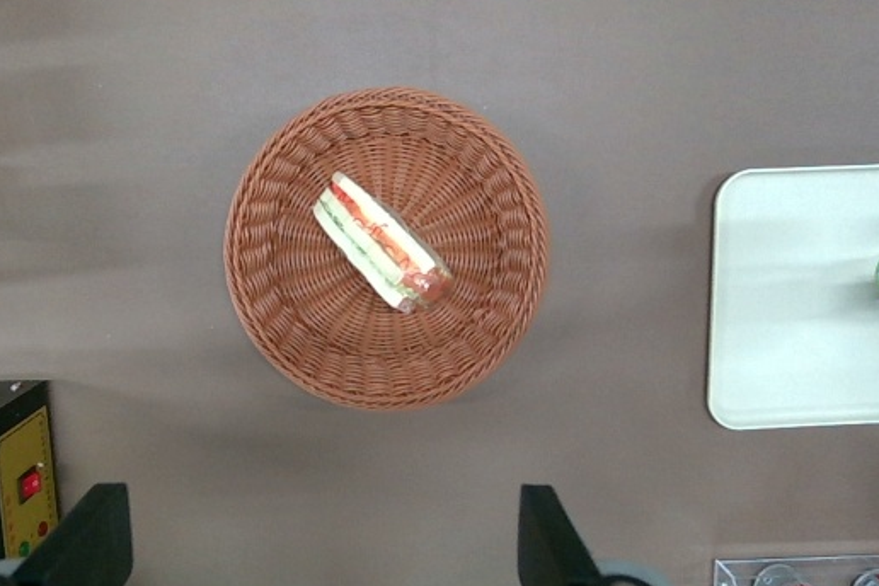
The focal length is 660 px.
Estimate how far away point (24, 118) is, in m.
0.595
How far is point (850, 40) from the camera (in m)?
0.600
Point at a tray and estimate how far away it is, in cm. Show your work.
Pixel: (801, 292)
Opposite edges: (812, 167), (812, 425)
Size in pixels = 425 - 167 = 258 px
Actual size ≈ 25.4 cm
Distance from the camera = focal length × actual size / size in pixels = 660 × 25.4 / 258 = 65.0 cm
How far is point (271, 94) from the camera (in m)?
0.599
